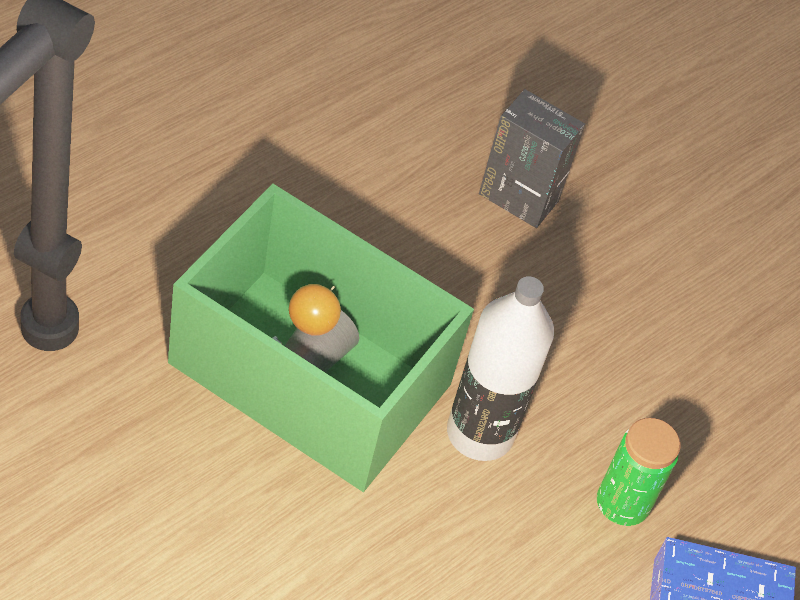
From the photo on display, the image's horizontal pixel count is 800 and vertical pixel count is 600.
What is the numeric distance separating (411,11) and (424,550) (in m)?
0.898

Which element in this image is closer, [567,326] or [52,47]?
[52,47]

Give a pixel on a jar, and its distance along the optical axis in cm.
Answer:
(638, 471), 210.7 cm

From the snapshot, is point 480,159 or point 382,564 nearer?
point 382,564

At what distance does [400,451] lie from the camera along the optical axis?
87.79 inches

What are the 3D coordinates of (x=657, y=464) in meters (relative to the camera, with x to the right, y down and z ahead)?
(0.300, 0.192, 2.092)

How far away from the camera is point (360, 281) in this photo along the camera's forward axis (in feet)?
7.349

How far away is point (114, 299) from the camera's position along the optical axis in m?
2.300

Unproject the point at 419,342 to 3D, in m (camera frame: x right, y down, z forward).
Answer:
(0.024, 0.053, 2.254)

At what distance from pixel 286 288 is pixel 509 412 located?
1.222ft

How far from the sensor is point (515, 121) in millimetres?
2353

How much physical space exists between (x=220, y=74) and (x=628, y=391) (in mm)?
738

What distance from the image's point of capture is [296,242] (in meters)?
2.264

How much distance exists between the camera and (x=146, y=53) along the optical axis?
8.371 ft

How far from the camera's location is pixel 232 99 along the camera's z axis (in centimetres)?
252.5

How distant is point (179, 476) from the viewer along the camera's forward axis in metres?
2.165

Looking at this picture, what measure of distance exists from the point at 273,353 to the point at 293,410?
0.095 meters

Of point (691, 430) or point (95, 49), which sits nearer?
point (691, 430)
